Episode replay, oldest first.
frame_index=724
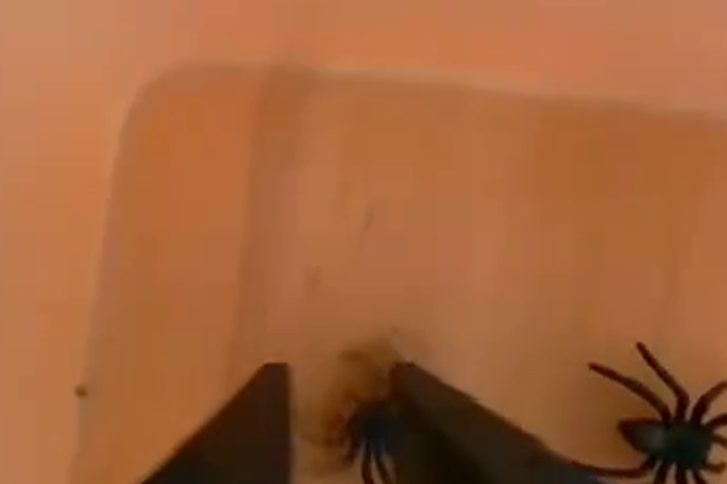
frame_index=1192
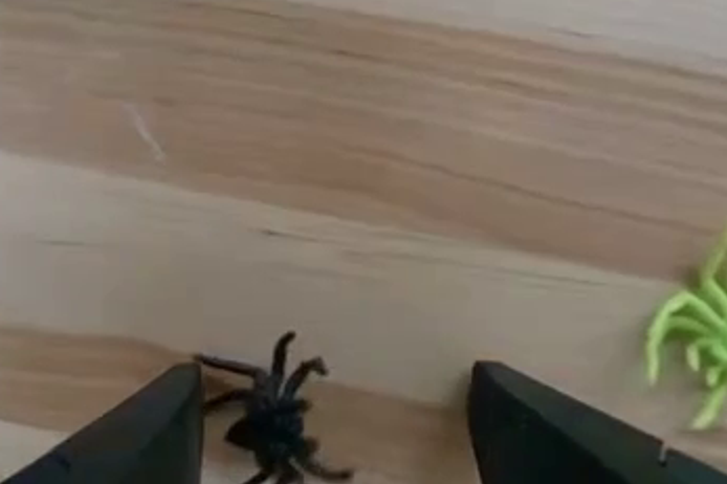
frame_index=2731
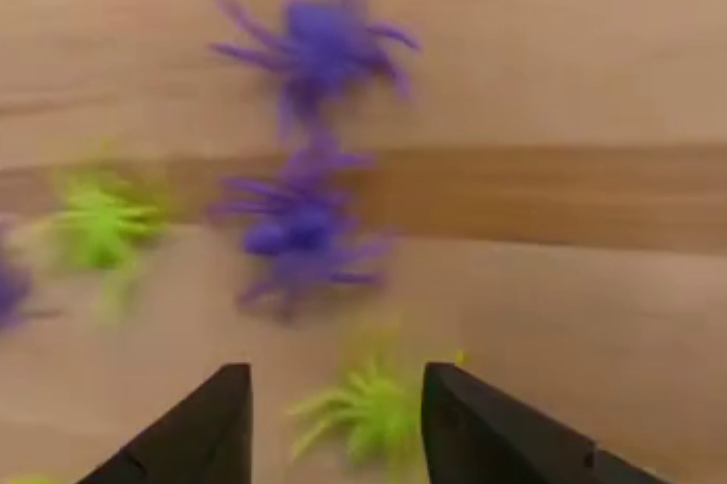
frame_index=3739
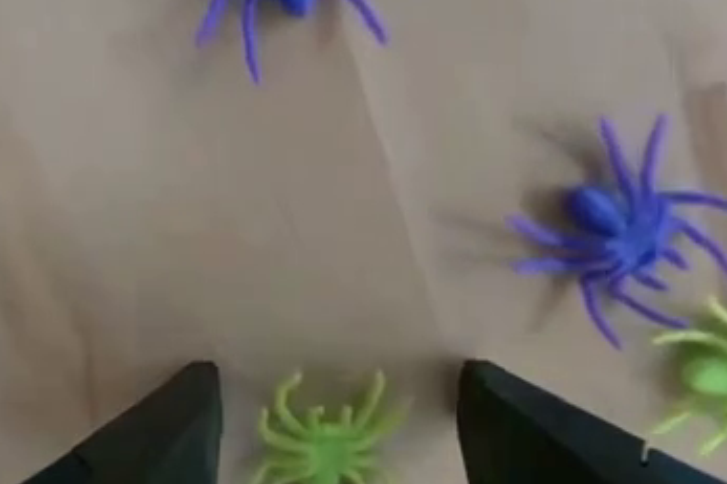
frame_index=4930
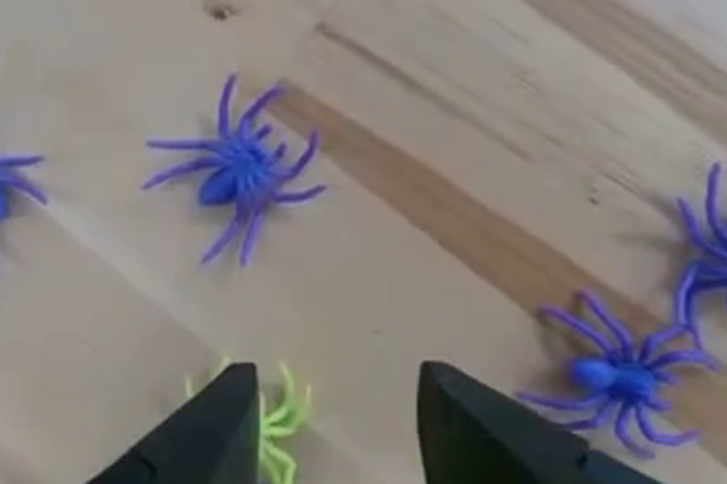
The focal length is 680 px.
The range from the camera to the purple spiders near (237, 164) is 0.131 metres.
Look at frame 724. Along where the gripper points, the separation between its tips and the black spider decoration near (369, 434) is 0.016 metres.
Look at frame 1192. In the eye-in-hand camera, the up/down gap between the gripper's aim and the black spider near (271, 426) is 0.008 metres down.
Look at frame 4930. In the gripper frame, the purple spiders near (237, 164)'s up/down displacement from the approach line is 0.029 metres up.
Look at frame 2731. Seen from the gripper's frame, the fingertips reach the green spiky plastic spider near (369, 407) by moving 0.005 metres to the right, 0.010 metres down and 0.010 metres forward.
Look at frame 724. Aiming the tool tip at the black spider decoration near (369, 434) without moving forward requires 0.006 metres to the right and 0.019 metres down.
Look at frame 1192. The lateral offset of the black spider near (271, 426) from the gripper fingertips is 0.013 metres to the left.
